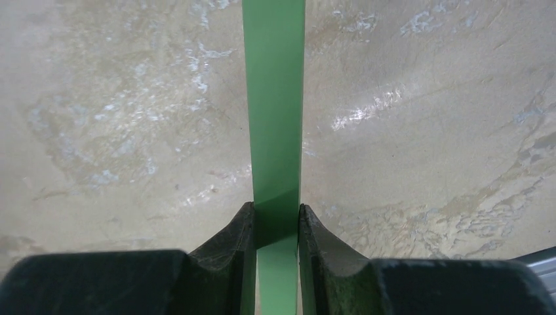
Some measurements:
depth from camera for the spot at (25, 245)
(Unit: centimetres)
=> 26.2 centimetres
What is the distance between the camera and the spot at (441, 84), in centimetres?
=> 18.6 centimetres
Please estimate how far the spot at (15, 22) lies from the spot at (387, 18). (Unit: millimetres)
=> 231 millimetres
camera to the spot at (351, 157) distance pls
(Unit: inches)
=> 8.3 inches
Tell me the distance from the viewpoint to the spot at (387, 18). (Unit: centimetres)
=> 17.0 centimetres
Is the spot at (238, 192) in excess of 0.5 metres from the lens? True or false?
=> False
